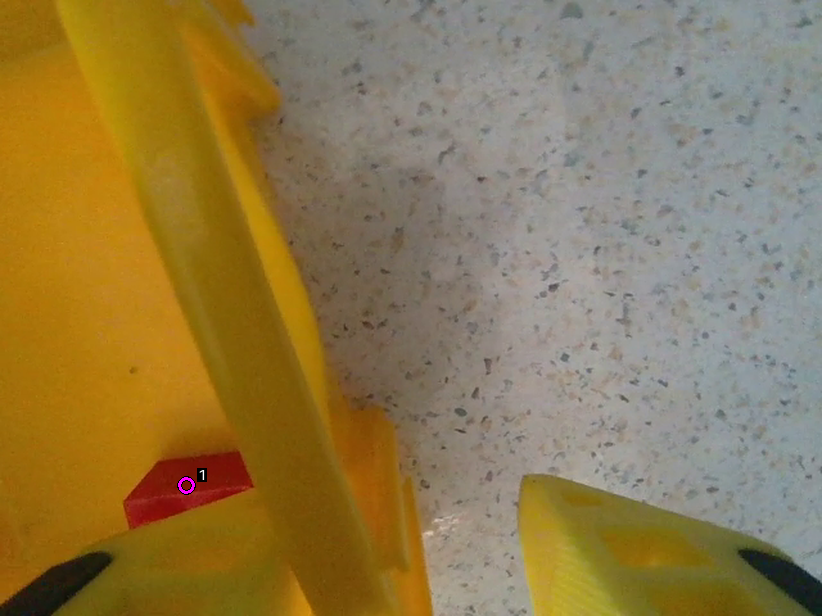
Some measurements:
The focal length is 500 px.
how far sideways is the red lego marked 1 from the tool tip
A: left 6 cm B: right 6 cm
A: left 6 cm
